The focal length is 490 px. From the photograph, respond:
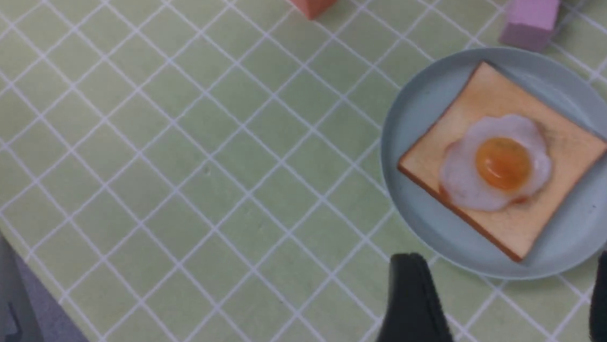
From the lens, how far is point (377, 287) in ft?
1.234

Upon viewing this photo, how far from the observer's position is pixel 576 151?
14.58 inches

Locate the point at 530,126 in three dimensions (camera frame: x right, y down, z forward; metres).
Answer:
(0.173, -0.034, 0.368)

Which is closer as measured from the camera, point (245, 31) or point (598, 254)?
point (598, 254)

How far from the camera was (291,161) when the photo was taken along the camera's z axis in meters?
0.417

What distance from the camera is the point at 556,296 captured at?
36.0 centimetres

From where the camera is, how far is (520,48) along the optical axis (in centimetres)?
42.1

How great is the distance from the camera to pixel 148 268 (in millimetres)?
401

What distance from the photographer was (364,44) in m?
0.445

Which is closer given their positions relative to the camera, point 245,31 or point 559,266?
point 559,266

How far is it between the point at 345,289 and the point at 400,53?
0.703 ft

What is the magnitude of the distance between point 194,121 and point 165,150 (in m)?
0.036

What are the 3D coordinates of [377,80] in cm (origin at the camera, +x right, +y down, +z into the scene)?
(6.6, -8.0, 43.2)

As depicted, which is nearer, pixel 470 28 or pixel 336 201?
pixel 336 201

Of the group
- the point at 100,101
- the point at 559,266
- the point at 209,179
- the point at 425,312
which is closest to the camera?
the point at 425,312

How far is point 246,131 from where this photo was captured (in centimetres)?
43.1

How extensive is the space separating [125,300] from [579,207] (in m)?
0.365

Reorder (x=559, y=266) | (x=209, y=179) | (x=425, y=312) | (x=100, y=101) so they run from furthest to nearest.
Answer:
(x=100, y=101), (x=209, y=179), (x=559, y=266), (x=425, y=312)

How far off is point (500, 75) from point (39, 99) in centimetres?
41.4

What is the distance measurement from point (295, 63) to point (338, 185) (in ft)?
0.406

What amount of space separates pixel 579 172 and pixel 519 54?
0.111 m

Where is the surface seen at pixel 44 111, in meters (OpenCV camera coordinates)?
(-0.240, -0.055, 0.461)

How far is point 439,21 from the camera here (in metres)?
0.444
